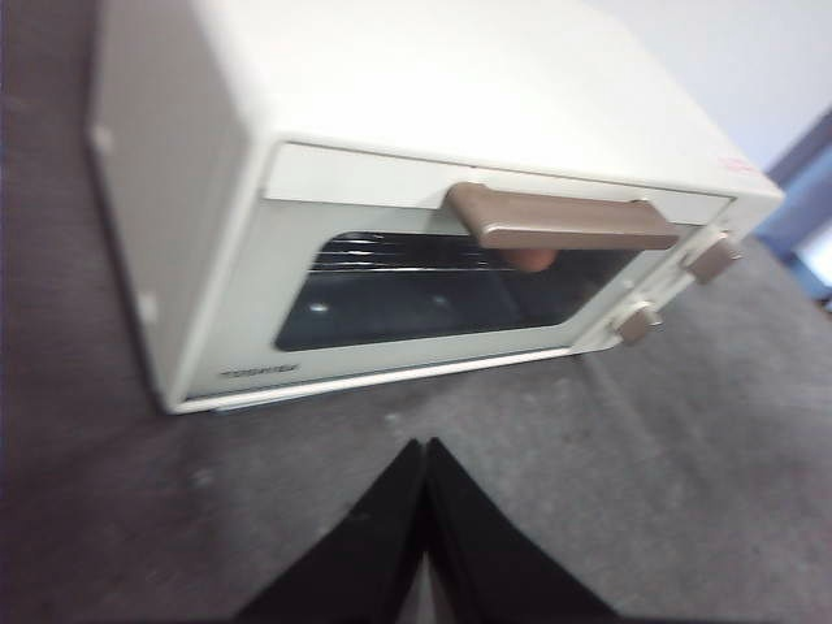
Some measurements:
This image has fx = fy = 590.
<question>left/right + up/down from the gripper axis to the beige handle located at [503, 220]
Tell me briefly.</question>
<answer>The gripper should go 30 millimeters right and 24 millimeters up.</answer>
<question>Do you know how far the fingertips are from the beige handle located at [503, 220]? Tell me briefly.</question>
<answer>130 millimeters, roughly.</answer>
